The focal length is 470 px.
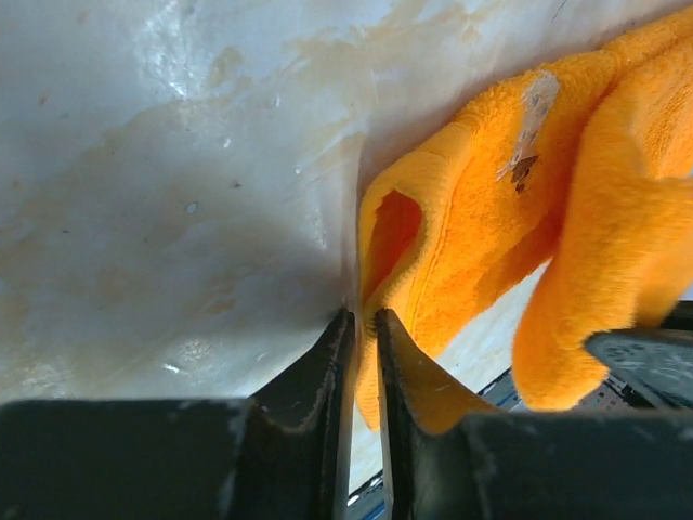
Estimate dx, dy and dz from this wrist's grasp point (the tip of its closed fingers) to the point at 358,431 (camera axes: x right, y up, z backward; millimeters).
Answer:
(0, -65, -80)

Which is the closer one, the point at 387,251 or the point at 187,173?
the point at 187,173

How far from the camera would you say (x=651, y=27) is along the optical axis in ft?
0.532

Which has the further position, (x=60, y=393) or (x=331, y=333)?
(x=331, y=333)

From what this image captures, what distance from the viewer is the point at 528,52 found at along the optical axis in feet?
0.427

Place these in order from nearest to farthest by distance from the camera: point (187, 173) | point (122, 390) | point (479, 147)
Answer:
point (187, 173) → point (122, 390) → point (479, 147)

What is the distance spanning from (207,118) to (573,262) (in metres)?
0.116

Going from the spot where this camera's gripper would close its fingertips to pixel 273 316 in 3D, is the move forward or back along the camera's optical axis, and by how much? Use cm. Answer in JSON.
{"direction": "back", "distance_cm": 2.4}

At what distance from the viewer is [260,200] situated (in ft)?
0.320

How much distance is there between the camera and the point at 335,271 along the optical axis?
0.431ft

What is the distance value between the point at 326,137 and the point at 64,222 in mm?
51

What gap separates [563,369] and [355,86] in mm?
125

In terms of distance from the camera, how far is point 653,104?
0.164 metres

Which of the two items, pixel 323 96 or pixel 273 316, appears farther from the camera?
pixel 273 316

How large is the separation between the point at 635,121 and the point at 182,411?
0.525ft

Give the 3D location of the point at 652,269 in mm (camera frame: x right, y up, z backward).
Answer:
(85, -3, -126)

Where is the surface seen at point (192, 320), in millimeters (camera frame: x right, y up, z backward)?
(-34, -13, -106)

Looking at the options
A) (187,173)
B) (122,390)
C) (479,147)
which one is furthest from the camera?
(479,147)

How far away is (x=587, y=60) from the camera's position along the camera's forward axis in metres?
0.143

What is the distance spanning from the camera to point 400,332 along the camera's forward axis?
0.118 metres

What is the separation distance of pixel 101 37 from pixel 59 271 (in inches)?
1.50

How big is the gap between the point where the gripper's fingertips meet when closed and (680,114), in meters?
0.165

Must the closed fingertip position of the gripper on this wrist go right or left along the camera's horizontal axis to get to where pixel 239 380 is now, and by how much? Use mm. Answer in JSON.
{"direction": "left", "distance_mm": 36}

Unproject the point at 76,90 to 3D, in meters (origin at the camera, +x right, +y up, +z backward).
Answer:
(-0.037, 0.023, -0.064)

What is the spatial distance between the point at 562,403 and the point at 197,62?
0.166m

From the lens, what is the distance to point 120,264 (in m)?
0.085

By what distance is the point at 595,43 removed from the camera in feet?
0.500
